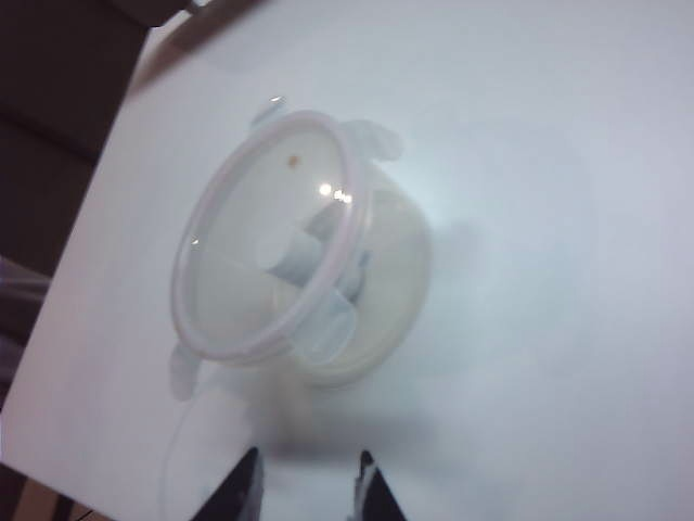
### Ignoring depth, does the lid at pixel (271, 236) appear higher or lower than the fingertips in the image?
Higher.

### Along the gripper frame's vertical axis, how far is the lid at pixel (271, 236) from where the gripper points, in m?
0.063 metres down.

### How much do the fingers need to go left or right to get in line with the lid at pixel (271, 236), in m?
0.045 metres left.

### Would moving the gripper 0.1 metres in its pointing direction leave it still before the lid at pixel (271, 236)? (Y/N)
Y.

